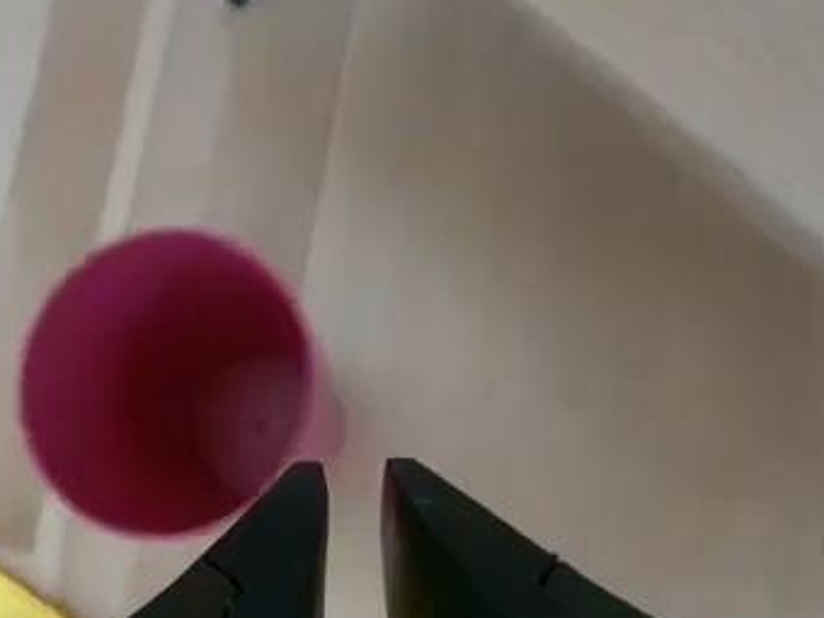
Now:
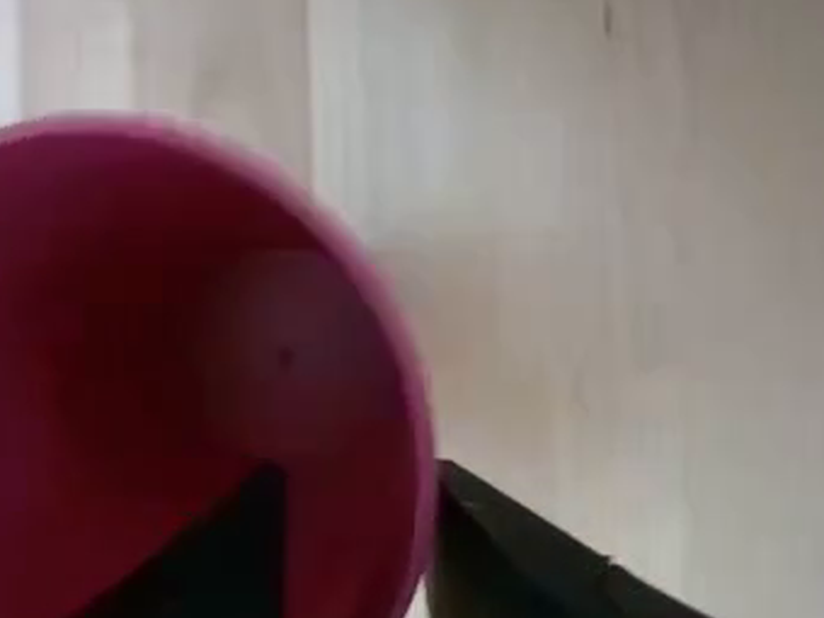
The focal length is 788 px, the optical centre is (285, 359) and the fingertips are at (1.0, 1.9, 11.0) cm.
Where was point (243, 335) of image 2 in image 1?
[235, 403]
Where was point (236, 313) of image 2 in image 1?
[233, 388]
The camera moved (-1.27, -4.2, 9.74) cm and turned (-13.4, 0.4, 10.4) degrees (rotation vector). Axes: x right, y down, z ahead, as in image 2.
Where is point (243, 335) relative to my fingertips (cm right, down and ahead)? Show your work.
Match in image 1: (235, 403)
Lens distortion: small
With the camera's turn undone = (235, 403) rotated by (13.4, -0.4, -10.4) degrees = (221, 227)
Shift in y = 227 - 335 = -108 px
Pixels from centre = 227 - 359 = -132 px
Depth = (focal length × move down - pixels from centre × move ahead) / shift = (788 × (-4.2) - (-132) × 9.74) / (-108) = (-3309.6 - (-1285.68)) / (-108) = -2023.92 / (-108) = 18.7 cm
Right of the camera = (x - centre x) × depth / focal length = (243 - 285) × 18.7 / 788 = -1.0 cm
Down from the camera = (y - centre y) × depth / focal length = (335 - 359) × 18.7 / 788 = -0.6 cm
Offset = (right, down, depth) - fingertips = (-1.0, -0.6, 18.7) - (1.0, 1.9, 11.0) = (-2.0, -2.5, 7.7) cm
Is that point where the fingertips would close? no
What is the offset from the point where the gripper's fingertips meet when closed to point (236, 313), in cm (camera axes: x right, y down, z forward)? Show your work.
Match in image 1: (233, 388)
Lens distortion: small
With the camera's turn undone = (233, 388) rotated by (13.4, -0.4, -10.4) degrees = (216, 212)
Shift in y = 212 - 313 = -101 px
Pixels from centre = 212 - 359 = -147 px
Depth = (focal length × move down - pixels from centre × move ahead) / shift = (788 × (-4.2) - (-147) × 9.74) / (-101) = (-3309.6 - (-1431.78)) / (-101) = -1877.82 / (-101) = 18.6 cm
Right of the camera = (x - centre x) × depth / focal length = (236 - 285) × 18.6 / 788 = -1.2 cm
Down from the camera = (y - centre y) × depth / focal length = (313 - 359) × 18.6 / 788 = -1.1 cm
Offset = (right, down, depth) - fingertips = (-1.2, -1.1, 18.6) - (1.0, 1.9, 11.0) = (-2.2, -3.0, 7.6) cm
Is that point where the fingertips would close? no
